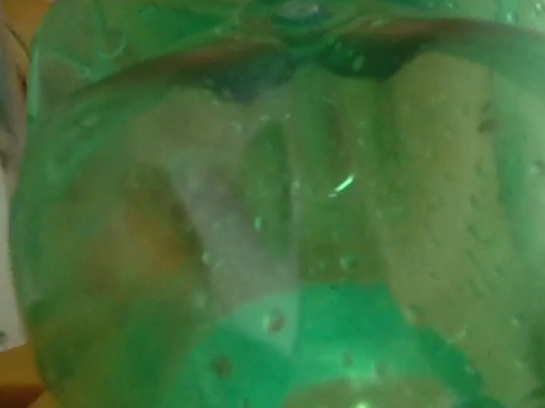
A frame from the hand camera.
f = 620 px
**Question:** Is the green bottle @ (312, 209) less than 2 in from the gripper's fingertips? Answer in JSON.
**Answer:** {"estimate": true}

